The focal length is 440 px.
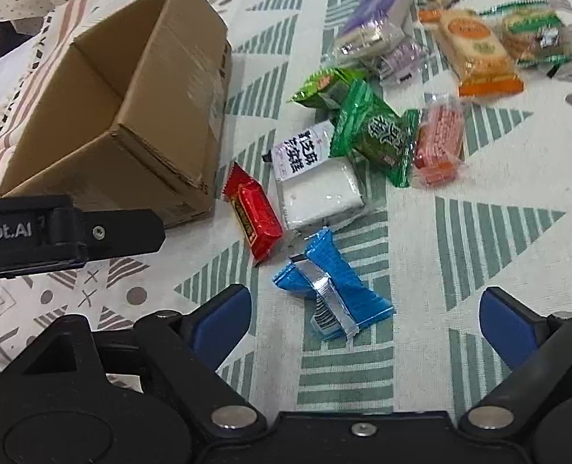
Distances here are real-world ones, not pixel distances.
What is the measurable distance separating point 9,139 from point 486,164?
2.275ft

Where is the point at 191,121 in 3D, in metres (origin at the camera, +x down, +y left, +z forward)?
(-0.075, 0.067, 0.294)

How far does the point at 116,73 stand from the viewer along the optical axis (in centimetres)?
42.0

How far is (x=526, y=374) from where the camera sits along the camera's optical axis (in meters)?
0.07

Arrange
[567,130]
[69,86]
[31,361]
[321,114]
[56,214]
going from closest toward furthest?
[31,361] < [56,214] < [567,130] < [321,114] < [69,86]

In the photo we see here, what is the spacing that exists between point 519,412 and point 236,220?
0.852 ft

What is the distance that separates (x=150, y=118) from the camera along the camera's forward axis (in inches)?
9.95

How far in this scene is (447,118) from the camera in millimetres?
250

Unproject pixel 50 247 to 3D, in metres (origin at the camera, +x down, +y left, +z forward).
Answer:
(0.006, 0.071, 0.117)

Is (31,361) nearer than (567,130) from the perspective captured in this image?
Yes

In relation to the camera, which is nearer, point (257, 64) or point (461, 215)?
point (461, 215)

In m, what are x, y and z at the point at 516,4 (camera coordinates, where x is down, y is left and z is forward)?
(-0.177, -0.176, 0.272)

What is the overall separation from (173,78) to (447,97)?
18.9cm

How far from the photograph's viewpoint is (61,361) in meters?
0.08

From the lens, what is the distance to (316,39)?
0.37 m

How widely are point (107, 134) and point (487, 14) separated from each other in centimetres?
28.7

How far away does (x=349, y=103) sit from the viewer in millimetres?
253

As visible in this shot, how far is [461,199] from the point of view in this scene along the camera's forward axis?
9.30 inches

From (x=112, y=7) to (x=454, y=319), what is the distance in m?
0.76

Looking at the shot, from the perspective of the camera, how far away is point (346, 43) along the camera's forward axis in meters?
0.29

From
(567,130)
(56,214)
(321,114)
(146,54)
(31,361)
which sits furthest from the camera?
(321,114)

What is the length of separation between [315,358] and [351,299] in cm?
4.1
